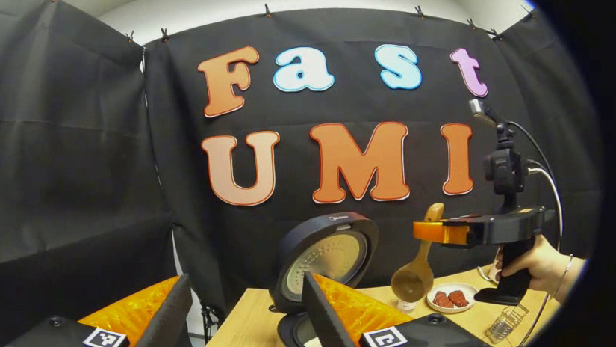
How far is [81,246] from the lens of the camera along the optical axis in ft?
1.34

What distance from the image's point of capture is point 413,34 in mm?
808

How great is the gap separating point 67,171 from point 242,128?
64.8cm

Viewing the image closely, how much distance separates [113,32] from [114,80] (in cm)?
27.6

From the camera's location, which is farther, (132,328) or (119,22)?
(119,22)

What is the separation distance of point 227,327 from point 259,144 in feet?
2.40

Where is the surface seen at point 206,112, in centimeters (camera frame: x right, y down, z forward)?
(-39.9, -28.5, 87.2)

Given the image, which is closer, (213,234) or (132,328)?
(132,328)

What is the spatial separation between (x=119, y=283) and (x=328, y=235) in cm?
73.7

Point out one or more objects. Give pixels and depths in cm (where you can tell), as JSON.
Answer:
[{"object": "rice cooker", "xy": [325, 260], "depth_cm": 39.2}, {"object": "small round white plate", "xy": [449, 300]}, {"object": "wooden spoon", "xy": [416, 271]}]

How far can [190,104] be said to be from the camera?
87.3cm

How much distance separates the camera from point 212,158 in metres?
0.89

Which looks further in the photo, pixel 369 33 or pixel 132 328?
pixel 369 33

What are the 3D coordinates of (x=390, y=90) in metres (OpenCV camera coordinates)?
(0.332, -0.346, 0.831)

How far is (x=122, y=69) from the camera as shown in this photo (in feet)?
2.18

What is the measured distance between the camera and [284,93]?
2.811 feet

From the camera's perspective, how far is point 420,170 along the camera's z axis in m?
0.84

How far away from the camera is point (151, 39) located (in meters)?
0.89
